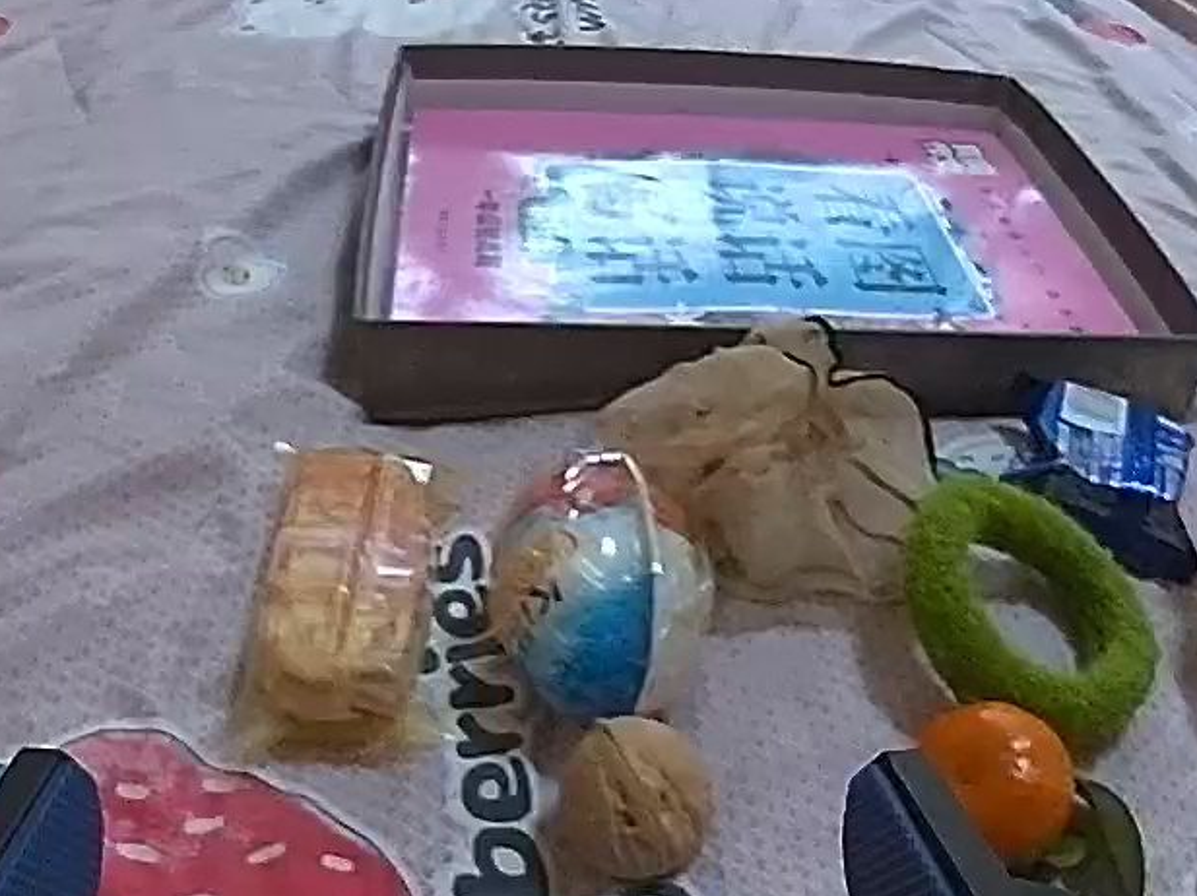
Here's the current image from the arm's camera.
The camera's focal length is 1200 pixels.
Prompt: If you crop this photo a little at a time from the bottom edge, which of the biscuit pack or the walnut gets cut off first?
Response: the walnut

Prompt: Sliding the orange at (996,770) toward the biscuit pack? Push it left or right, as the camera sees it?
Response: left

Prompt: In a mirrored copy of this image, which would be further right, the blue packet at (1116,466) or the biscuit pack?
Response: the biscuit pack

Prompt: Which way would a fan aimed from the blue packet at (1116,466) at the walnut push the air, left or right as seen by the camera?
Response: left

